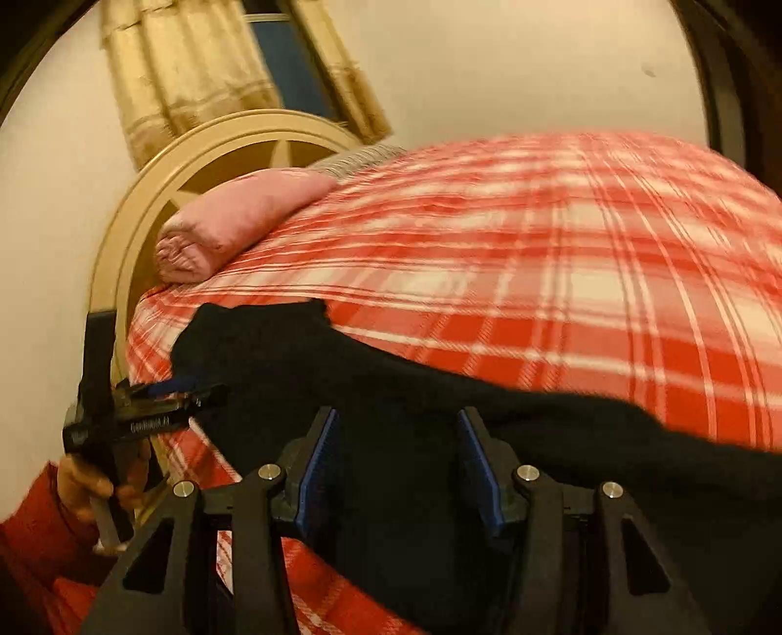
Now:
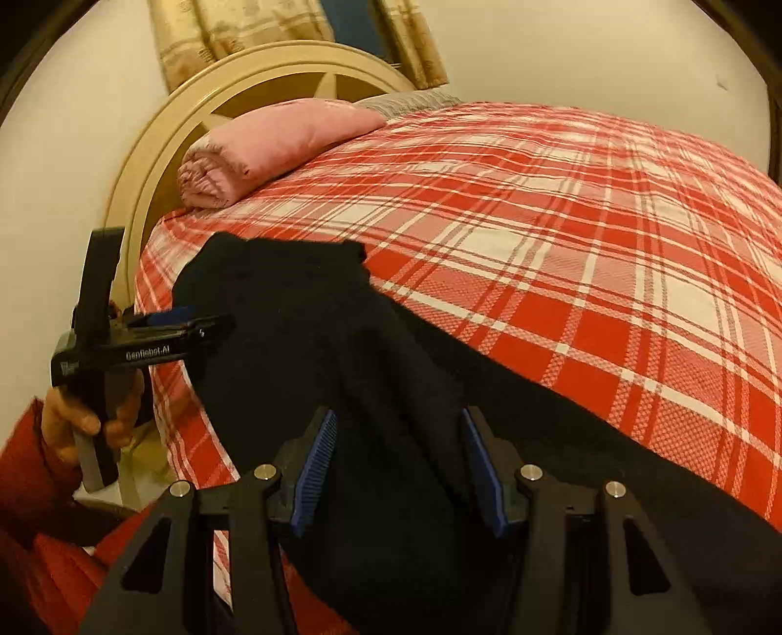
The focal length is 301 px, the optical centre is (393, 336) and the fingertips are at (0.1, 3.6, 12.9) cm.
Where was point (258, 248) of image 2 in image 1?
[240, 314]
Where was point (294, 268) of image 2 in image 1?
[274, 327]
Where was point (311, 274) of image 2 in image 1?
[287, 329]
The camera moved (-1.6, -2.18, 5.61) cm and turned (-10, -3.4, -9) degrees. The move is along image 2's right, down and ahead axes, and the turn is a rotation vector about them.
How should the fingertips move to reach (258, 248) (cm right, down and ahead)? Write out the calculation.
Same point in image 1: (240, 314)
Lens distortion: too large to triangulate
Depth by eye: about 27.6 cm
Right of the camera: about -13.7 cm
Down from the camera: about -9.0 cm
From the fingertips = (right, down, depth) - fingertips = (-13.7, -9.0, 27.6) - (0.1, 3.6, 12.9) = (-13.8, -12.6, 14.7) cm
Between the fingers? no
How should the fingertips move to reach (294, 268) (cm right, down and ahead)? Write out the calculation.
Same point in image 1: (274, 327)
Lens distortion: too large to triangulate
Depth by eye: about 23.2 cm
Right of the camera: about -8.1 cm
Down from the camera: about -5.5 cm
From the fingertips = (right, down, depth) - fingertips = (-8.1, -5.5, 23.2) - (0.1, 3.6, 12.9) = (-8.2, -9.1, 10.3) cm
Between the fingers? no
